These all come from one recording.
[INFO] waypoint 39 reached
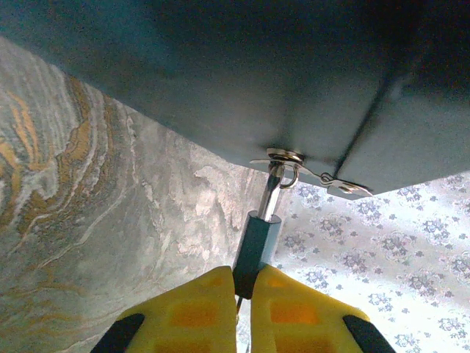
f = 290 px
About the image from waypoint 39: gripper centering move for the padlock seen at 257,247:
Right: 0.5 cm, then up: 1.4 cm.
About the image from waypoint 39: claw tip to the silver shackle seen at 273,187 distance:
3.3 cm.
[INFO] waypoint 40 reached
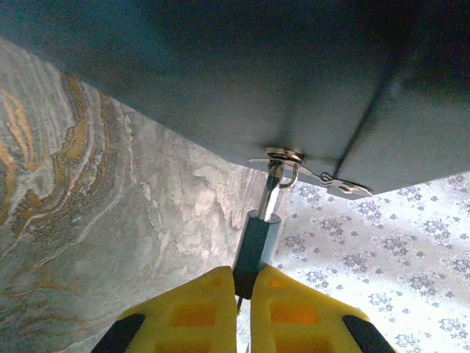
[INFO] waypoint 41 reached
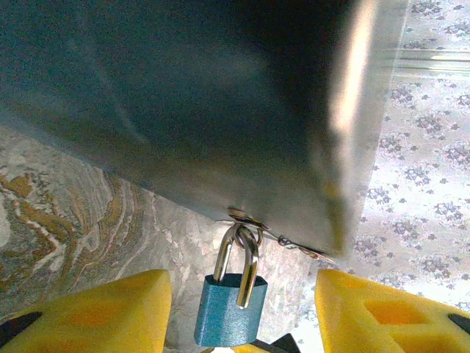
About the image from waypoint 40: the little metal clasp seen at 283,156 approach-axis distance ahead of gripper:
1.2 cm.
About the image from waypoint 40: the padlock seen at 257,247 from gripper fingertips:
1.5 cm.
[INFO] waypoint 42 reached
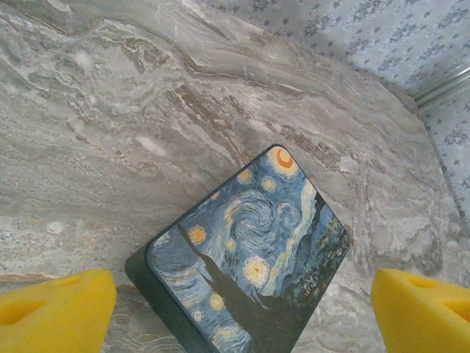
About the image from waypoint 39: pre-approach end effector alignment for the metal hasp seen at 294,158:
Right: 1.6 cm, then up: 3.8 cm.
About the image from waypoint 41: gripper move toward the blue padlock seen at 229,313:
Left: 0.4 cm, then down: 1.6 cm, then forward: 0.1 cm.
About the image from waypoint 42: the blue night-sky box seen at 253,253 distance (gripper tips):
13.4 cm.
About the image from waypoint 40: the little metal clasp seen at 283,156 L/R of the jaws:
Right.
